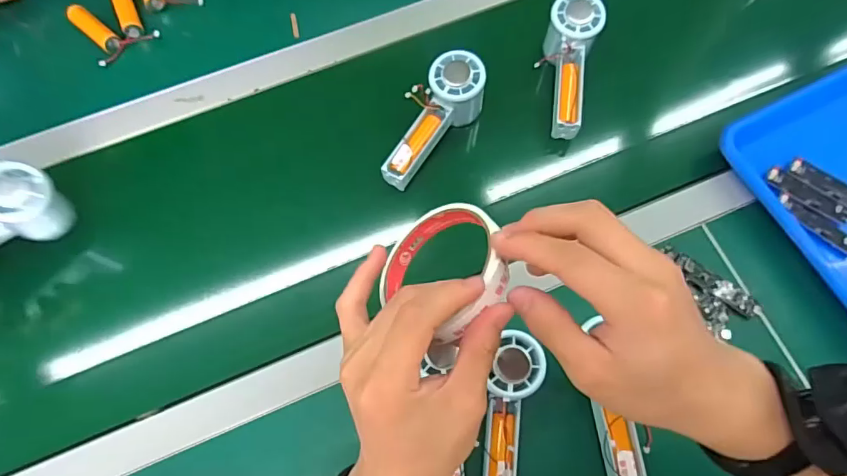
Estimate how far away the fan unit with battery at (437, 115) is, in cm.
51.7
